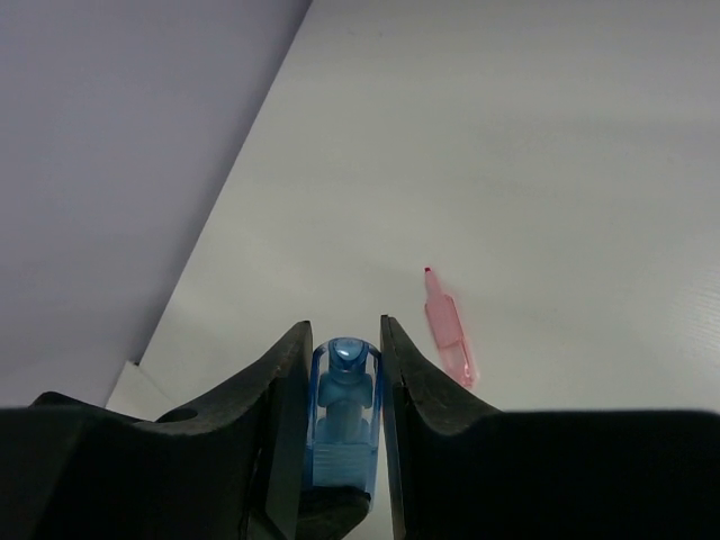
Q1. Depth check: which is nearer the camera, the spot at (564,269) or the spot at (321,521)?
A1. the spot at (321,521)

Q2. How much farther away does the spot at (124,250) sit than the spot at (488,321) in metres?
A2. around 0.257 m

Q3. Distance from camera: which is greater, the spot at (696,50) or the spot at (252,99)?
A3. the spot at (252,99)

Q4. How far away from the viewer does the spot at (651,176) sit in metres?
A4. around 0.335 m

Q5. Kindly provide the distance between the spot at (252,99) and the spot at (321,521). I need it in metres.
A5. around 0.678 m

